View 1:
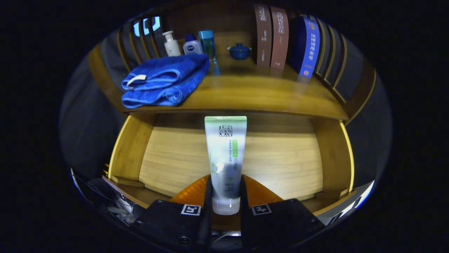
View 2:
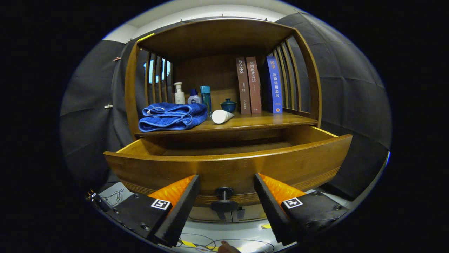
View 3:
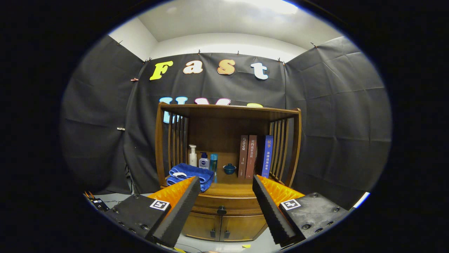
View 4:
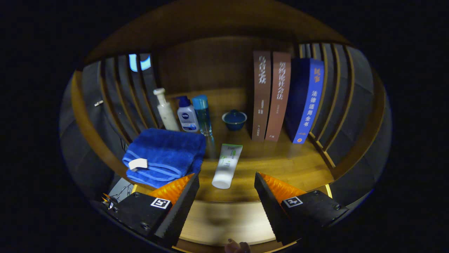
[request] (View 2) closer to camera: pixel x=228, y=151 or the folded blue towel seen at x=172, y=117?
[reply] The folded blue towel seen at x=172, y=117.
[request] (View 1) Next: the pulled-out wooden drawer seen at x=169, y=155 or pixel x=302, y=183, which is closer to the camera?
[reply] Pixel x=302, y=183.
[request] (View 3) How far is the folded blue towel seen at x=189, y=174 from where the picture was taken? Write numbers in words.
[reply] Four hundred forty-six millimetres.
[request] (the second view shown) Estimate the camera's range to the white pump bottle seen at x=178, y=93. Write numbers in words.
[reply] Four hundred thirty-one millimetres.
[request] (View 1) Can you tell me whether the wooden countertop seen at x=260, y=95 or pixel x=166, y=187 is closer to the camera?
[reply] The wooden countertop seen at x=260, y=95.
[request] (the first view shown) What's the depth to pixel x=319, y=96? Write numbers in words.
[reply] One hundred seventy-nine millimetres.
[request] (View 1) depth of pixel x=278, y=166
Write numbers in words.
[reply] Two hundred twenty-eight millimetres.
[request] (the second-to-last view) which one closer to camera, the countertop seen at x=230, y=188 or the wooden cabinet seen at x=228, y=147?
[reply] The countertop.
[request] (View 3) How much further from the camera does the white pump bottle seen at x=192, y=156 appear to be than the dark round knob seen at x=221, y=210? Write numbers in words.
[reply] Two hundred ninety-three millimetres.
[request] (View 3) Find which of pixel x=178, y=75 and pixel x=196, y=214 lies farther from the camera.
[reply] Pixel x=178, y=75.
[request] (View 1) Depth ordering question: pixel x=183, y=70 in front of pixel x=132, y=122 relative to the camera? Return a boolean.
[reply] True
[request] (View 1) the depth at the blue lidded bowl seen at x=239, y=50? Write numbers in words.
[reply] Two hundred forty-six millimetres.
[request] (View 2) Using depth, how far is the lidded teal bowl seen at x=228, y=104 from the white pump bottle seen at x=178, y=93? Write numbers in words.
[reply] Two hundred eighteen millimetres.
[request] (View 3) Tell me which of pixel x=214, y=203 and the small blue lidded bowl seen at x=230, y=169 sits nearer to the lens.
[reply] Pixel x=214, y=203.
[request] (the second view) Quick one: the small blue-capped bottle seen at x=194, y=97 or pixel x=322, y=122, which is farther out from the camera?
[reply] Pixel x=322, y=122.
